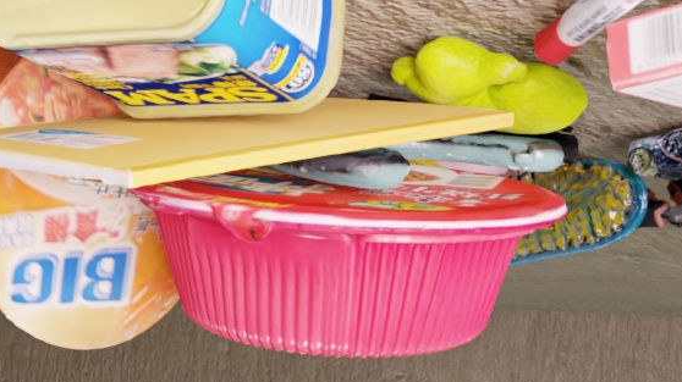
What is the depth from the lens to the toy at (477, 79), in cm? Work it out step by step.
Opposite edges: (398, 58), (581, 114)
Physical size across the line of sight ~ 8.9 cm
Size in pixels = sqrt((581 - 398)**2 + (114 - 58)**2) = 191 px
Focal length ~ 1120 px
Depth = focal length * physical size / size in pixels = 1120 * 8.9 / 191 = 52.2 cm
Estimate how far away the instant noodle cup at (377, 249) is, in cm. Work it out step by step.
Opposite edges: (160, 233), (566, 214)
Physical size across the line of sight ~ 17.8 cm
Size in pixels = sqrt((566 - 160)**2 + (233 - 214)**2) = 406 px
Depth = focal length * physical size / size in pixels = 1120 * 17.8 / 406 = 49.1 cm
